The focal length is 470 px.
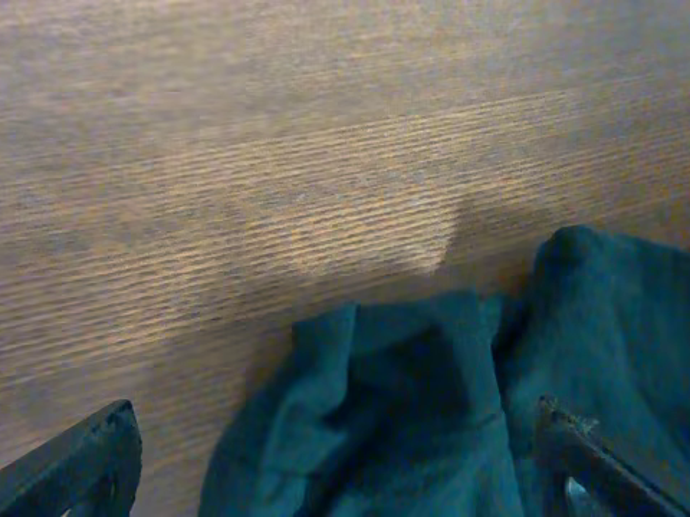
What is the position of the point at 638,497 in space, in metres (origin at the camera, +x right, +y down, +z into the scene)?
(0.040, 0.033, 0.063)

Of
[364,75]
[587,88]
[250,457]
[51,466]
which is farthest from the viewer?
[587,88]

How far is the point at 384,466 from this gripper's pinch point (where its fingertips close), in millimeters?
52

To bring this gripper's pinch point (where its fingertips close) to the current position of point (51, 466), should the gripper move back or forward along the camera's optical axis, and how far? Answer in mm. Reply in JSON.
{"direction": "back", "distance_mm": 28}

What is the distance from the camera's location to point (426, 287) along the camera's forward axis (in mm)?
168

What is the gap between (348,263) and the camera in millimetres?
164

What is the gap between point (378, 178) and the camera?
0.570 ft

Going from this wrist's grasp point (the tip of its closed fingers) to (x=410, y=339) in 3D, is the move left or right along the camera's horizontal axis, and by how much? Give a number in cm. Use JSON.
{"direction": "right", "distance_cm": 2.3}

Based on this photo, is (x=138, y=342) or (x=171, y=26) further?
(x=171, y=26)

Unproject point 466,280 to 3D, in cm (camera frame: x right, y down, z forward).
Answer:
(4.4, 0.8, 17.2)

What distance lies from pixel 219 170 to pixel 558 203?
0.13 metres

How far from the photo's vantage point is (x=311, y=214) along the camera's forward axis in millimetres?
165

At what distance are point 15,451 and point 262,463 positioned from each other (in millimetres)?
71

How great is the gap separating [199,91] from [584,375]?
0.16 m

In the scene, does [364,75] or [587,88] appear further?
[587,88]

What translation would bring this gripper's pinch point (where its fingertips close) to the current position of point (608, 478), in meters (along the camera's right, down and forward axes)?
(0.042, -0.001, -0.025)

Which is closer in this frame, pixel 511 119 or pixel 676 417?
pixel 676 417

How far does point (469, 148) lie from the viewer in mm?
184

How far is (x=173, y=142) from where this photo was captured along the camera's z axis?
161 mm

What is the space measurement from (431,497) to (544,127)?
14.9 cm

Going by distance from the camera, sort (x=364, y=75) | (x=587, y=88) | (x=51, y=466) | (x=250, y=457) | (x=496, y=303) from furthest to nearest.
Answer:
(x=587, y=88) → (x=364, y=75) → (x=496, y=303) → (x=250, y=457) → (x=51, y=466)

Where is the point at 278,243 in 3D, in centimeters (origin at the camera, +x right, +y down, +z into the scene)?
(-2.3, -0.5, 16.1)

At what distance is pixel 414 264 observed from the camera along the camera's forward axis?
0.17 meters

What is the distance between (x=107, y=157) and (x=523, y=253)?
154mm

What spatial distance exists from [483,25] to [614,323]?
0.435 feet

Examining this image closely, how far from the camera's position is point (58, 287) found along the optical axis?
14.4 cm

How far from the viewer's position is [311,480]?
0.14 meters
